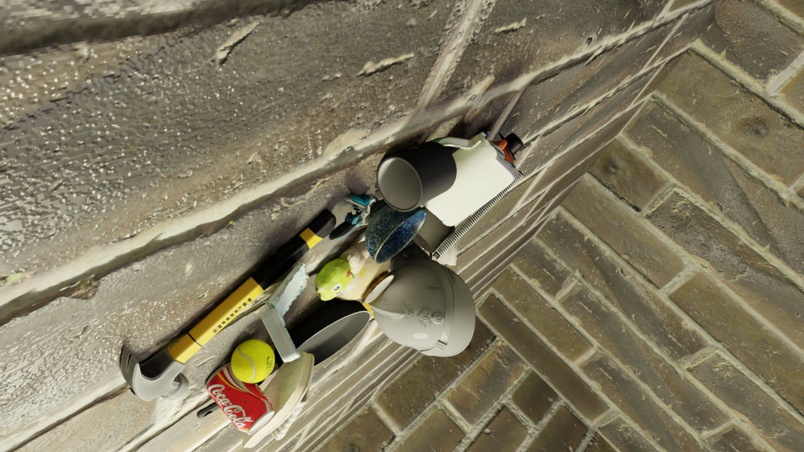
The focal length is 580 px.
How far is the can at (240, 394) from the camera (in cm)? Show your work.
Edge pixels: (216, 369), (263, 425)
Actual span ≈ 11.4 cm
Span in the image = √((263 − 216)² + (425 − 369)²) = 73 px
Depth = focal length × actual span ÷ span in the image = 580 × 11.4 ÷ 73 = 90.6 cm
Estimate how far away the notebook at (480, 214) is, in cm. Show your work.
Edge pixels: (432, 259), (520, 172)
Actual span ≈ 23.1 cm
Span in the image = √((520 − 432)² + (259 − 172)²) = 124 px
Depth = focal length × actual span ÷ span in the image = 580 × 23.1 ÷ 124 = 108.0 cm
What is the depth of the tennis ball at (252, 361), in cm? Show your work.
Edge pixels: (230, 361), (275, 361)
Actual span ≈ 6.9 cm
Span in the image = 275 − 230 = 45 px
Depth = focal length × actual span ÷ span in the image = 580 × 6.9 ÷ 45 = 88.9 cm
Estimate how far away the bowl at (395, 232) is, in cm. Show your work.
Edge pixels: (367, 221), (425, 221)
Actual span ≈ 9.1 cm
Span in the image = 425 − 367 = 58 px
Depth = focal length × actual span ÷ span in the image = 580 × 9.1 ÷ 58 = 91.0 cm
